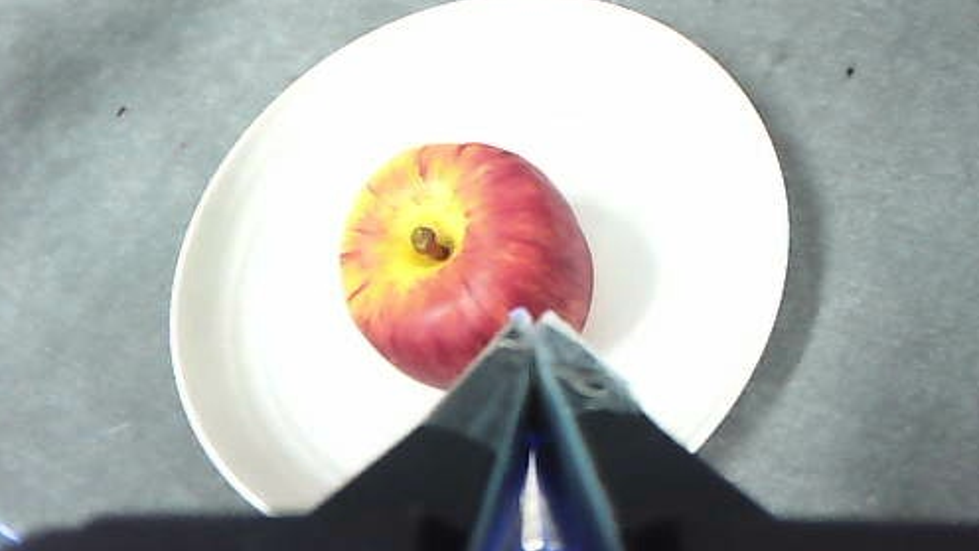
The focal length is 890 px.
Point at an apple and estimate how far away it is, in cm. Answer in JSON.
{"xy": [460, 234], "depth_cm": 23.5}
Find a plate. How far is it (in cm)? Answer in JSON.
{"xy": [658, 149], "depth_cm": 30.3}
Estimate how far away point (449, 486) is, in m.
0.084
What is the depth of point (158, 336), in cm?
32.0
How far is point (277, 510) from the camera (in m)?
0.250
